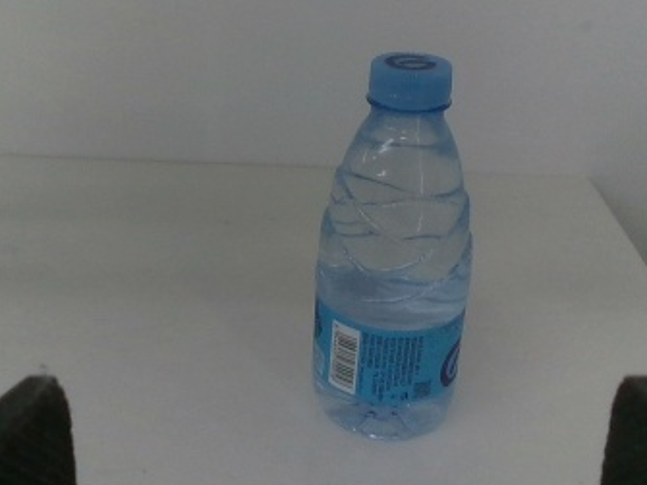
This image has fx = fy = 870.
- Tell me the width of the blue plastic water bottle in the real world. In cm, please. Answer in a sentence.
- The true width of the blue plastic water bottle is 6.2 centimetres.
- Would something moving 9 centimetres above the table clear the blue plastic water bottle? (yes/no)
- no
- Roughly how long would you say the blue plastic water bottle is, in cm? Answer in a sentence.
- Measured along its longest side, the blue plastic water bottle is about 16.3 centimetres.
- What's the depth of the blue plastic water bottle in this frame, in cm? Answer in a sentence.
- From the look of it, the blue plastic water bottle is 34.7 centimetres from the camera.
